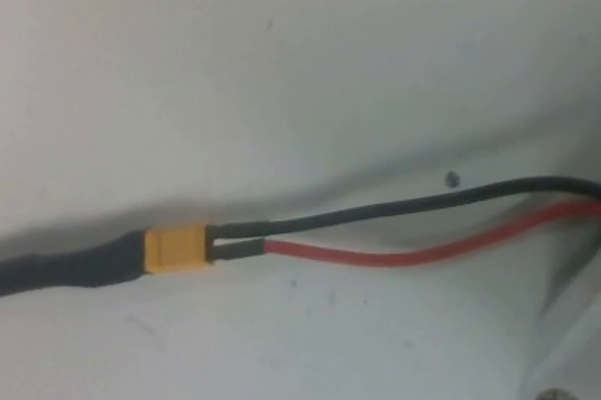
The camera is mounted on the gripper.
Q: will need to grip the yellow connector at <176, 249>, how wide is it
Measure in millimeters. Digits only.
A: 10
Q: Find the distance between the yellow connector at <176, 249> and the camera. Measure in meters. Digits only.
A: 0.218
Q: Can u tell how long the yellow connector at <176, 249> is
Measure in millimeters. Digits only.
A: 14
